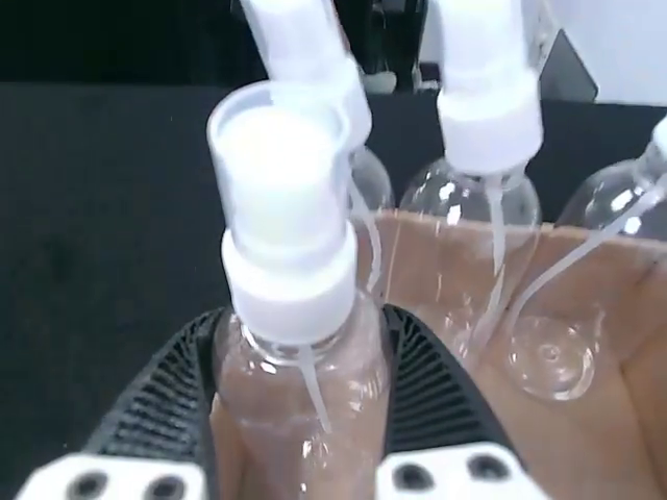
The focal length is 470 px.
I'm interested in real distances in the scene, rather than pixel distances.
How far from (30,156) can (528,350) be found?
278mm

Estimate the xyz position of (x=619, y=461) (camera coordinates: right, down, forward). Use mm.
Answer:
(106, 79, 172)

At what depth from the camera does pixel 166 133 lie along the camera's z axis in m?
0.278

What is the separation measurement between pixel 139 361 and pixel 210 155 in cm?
12.2

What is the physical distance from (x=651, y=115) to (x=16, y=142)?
15.21 inches

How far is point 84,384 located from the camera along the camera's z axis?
0.192 m

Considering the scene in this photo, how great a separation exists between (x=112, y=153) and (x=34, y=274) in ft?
0.268

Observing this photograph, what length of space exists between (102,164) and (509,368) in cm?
23.2

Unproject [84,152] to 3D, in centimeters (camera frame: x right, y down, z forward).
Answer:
(-13.8, -5.2, 27.1)

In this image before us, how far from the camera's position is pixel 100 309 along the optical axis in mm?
212

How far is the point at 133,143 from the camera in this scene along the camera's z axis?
10.79 inches

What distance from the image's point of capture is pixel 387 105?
11.44 inches

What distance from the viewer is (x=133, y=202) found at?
24.8cm

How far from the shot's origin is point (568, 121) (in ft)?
0.956

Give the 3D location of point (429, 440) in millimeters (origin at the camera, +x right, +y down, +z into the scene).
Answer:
(18, 35, 84)

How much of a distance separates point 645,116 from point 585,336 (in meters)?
0.177

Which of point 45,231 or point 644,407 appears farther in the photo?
point 45,231

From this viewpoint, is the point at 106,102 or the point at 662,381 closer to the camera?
the point at 662,381

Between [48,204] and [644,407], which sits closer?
[644,407]

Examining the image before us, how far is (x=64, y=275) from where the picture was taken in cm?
22.3

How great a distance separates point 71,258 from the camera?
0.228 metres
